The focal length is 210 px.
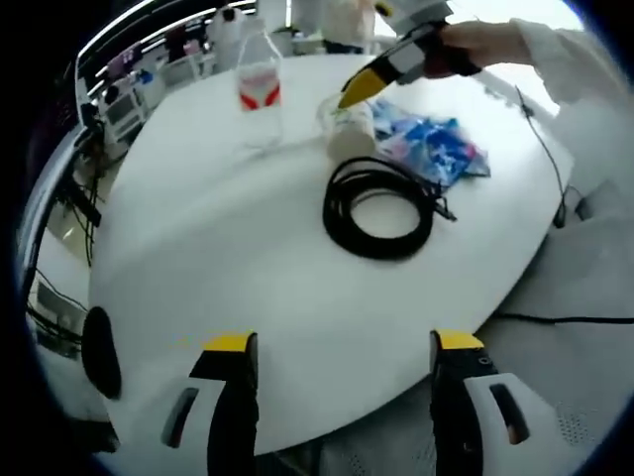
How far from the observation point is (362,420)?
107 millimetres

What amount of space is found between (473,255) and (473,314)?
62mm

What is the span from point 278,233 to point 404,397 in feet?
0.550

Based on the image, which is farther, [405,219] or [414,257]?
[405,219]

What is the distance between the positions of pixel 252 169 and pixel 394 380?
25.5 cm

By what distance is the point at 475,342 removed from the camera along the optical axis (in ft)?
0.272

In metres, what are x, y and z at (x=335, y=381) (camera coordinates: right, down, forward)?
(-0.001, 0.094, 0.122)

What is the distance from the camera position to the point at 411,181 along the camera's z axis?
8.19 inches

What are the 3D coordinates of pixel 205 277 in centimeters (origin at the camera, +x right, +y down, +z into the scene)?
(-11.3, 2.8, 15.4)

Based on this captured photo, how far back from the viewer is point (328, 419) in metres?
0.107

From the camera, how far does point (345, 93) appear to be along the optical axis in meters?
0.166

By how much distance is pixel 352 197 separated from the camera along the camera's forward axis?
0.648 feet

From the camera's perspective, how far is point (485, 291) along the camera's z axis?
0.525 feet

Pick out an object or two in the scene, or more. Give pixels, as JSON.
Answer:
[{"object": "cable coil", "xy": [382, 206]}]

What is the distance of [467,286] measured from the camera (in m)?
0.163

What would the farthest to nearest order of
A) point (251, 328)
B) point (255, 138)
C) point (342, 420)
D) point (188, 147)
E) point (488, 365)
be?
point (188, 147) → point (255, 138) → point (251, 328) → point (342, 420) → point (488, 365)

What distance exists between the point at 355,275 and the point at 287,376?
0.304ft

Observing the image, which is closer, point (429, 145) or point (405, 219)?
point (405, 219)
